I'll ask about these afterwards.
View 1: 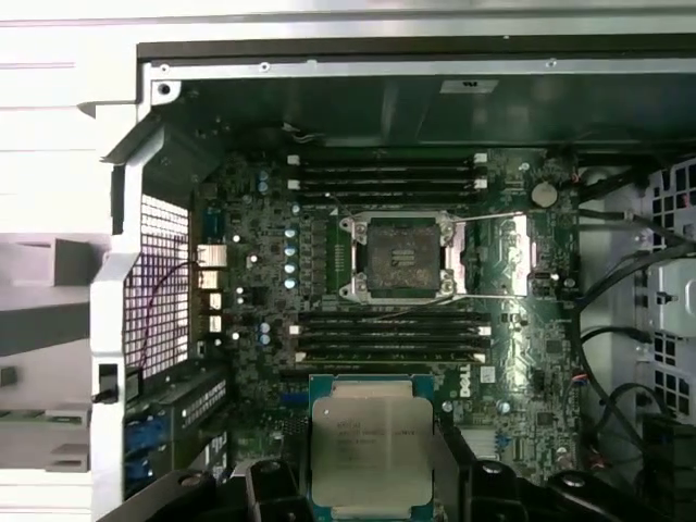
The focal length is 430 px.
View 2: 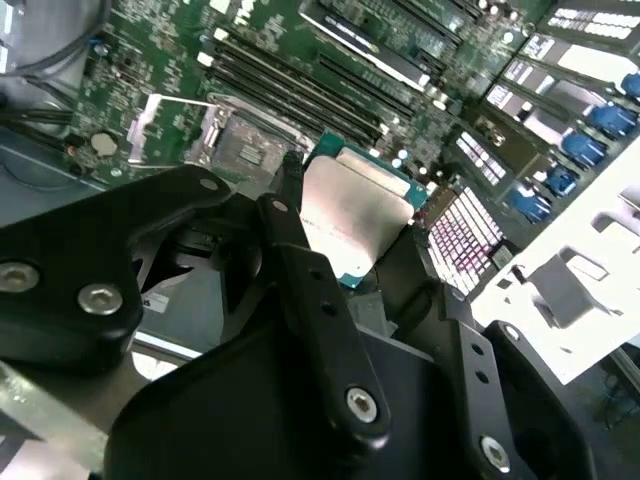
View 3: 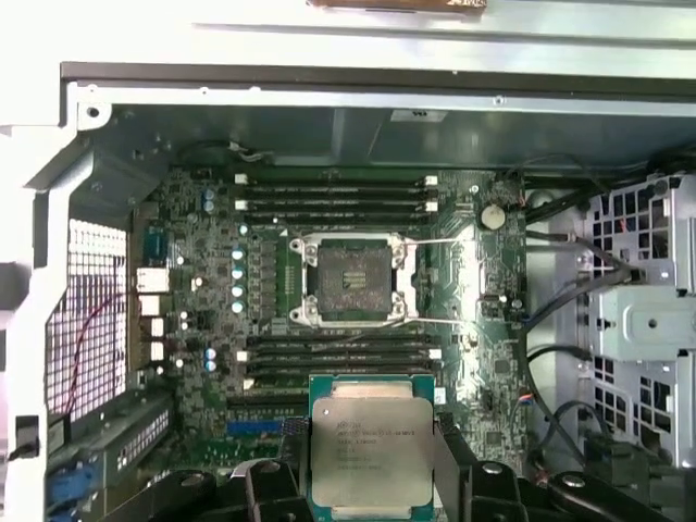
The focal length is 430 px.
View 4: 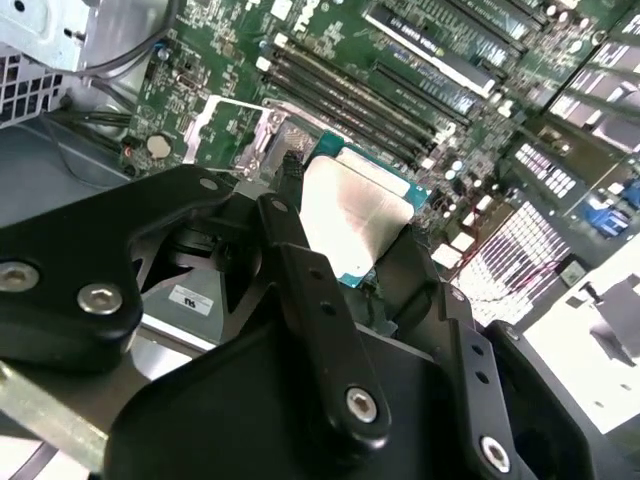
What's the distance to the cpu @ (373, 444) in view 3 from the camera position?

0.150 m

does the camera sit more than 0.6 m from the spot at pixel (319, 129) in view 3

no

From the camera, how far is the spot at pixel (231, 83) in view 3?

0.197 m

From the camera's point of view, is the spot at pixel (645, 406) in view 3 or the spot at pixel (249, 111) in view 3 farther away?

the spot at pixel (645, 406) in view 3

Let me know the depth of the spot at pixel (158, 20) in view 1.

0.387 m

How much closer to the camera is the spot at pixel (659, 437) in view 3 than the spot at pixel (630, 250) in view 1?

0.066 m

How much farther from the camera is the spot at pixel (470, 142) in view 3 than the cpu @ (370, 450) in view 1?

0.129 m

